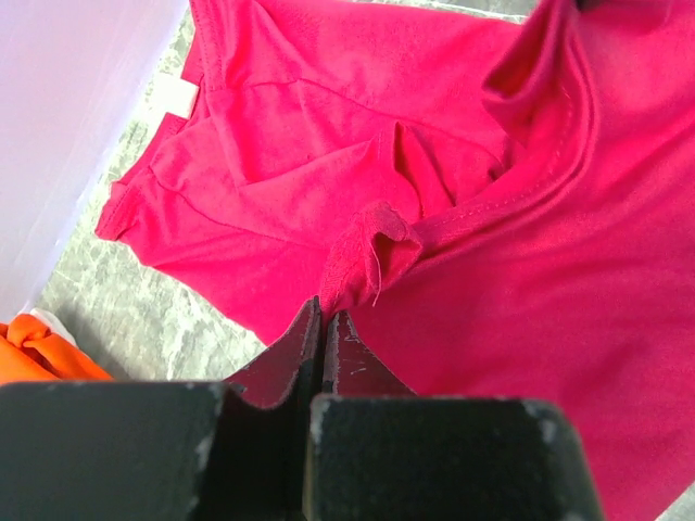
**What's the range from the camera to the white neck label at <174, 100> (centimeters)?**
32.7

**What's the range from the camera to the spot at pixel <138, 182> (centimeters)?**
30.9

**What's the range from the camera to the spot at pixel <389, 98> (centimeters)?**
24.5

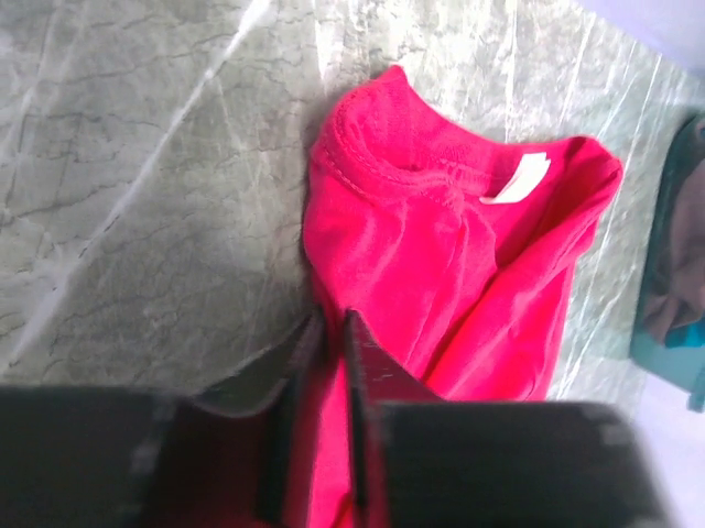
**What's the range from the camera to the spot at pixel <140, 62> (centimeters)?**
9.9

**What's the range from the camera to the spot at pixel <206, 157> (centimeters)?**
11.5

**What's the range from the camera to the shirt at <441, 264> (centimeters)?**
17.4

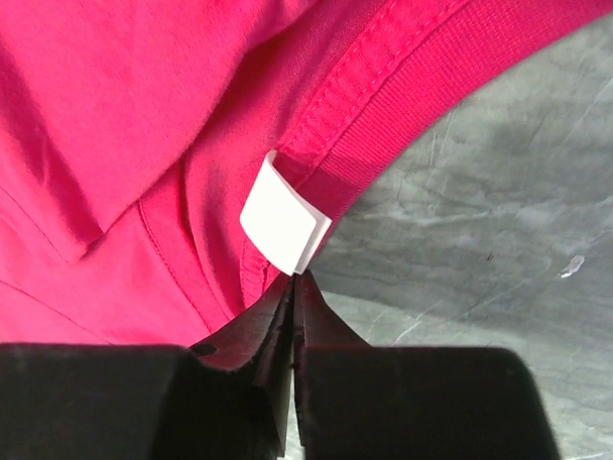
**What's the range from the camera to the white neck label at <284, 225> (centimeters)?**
12.2

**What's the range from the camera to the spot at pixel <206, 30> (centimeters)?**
9.6

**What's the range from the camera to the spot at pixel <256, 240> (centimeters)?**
13.1

